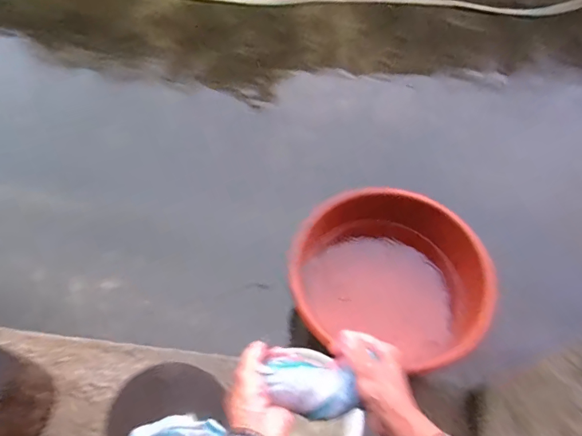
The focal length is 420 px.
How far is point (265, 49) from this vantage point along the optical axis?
226.0cm

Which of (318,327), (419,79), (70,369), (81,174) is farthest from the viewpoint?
(81,174)

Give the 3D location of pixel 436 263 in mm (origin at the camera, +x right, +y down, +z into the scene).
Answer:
(454, 142, 1303)

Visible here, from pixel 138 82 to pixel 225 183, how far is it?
77.3 centimetres

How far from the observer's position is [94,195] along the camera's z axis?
8.210 ft

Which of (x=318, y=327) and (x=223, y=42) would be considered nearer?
(x=318, y=327)

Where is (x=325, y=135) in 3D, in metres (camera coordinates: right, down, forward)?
(0.205, -0.489, 2.468)

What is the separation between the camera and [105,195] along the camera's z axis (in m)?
2.517

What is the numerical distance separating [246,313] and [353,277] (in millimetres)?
1683

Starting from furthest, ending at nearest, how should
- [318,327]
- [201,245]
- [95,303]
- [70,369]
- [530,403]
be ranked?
1. [201,245]
2. [95,303]
3. [70,369]
4. [318,327]
5. [530,403]

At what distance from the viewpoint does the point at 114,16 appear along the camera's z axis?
2.391 meters

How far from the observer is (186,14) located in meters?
2.385

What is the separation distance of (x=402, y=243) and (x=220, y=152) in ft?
5.110

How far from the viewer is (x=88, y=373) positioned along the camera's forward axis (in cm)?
117.3

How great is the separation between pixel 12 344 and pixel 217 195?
159.0cm

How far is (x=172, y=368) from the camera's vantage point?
0.954 meters

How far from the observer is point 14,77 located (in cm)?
232.1

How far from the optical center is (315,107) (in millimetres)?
2375

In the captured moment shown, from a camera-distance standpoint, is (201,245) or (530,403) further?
(201,245)

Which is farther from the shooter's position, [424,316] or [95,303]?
[95,303]

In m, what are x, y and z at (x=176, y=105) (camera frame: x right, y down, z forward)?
(-0.683, -0.669, 2.486)

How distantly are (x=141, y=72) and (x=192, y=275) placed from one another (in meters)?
1.272

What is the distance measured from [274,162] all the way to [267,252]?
1.948 feet
